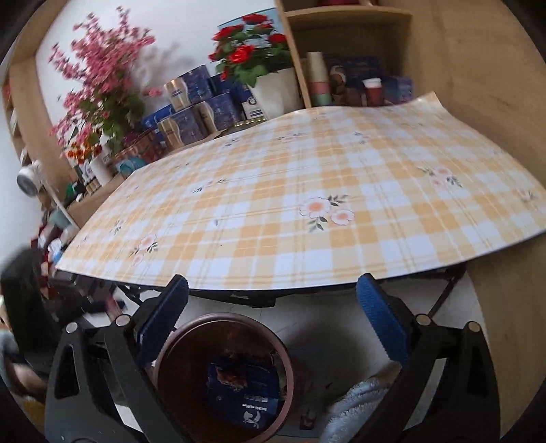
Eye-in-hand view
### Could you estimate how far point (444, 149) is from the camera? Reply in plain English.
That's 27.9 cm.

### What's the camera depth reading for the packet at (244, 395)? Reply in plain English.
The camera is 29.6 cm from the packet at (244, 395).

### Which one's further back, the table at (341, 211) or the bin at (225, 378)? Reply in plain English.
My answer is the bin.

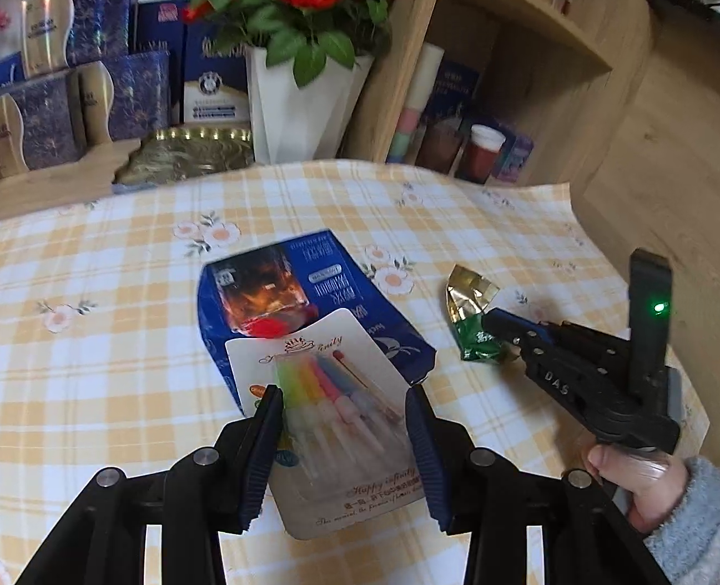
### Could you estimate how far the blue coffee box at (288, 290) is from the camera? Reply in plain English.
That's 25.8 cm.

### What's the camera depth reading for point (502, 393)? Reply in plain English.
The camera is 27.0 cm from point (502, 393).

### Which one's further back, point (367, 43) or the gold tray at (184, 155)? Reply in plain English.
My answer is the gold tray at (184, 155).

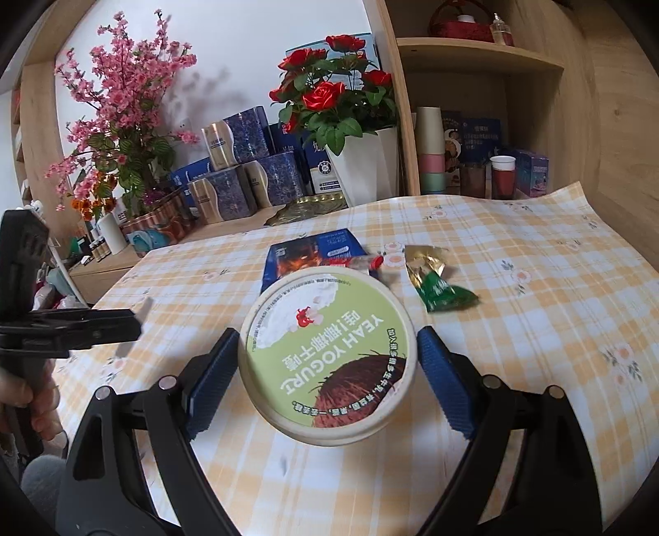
### Could you estimate how far point (269, 275) is from the camera? Reply in plain English.
That's 33.9 cm.

### What's the camera depth reading for the yogurt tub at (328, 354)? Reply in plain English.
The camera is 10.2 cm from the yogurt tub at (328, 354).

### Which one's further back, point (202, 454) or point (233, 313)? Reply in plain English.
My answer is point (233, 313).

